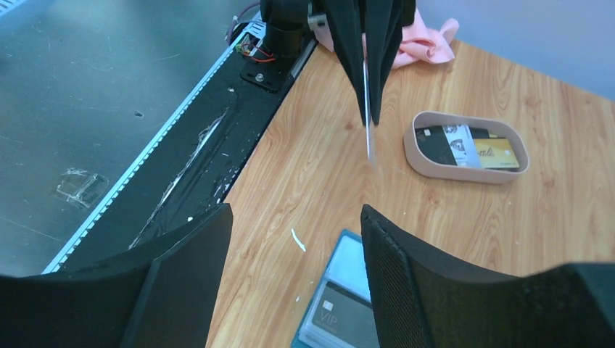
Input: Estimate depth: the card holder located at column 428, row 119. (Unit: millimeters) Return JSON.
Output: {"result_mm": 505}
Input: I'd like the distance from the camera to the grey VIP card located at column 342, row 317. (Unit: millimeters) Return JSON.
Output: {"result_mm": 348}
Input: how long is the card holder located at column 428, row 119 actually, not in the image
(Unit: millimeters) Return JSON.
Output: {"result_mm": 199}
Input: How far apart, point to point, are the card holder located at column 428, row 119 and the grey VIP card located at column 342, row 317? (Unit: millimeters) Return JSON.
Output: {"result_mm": 333}
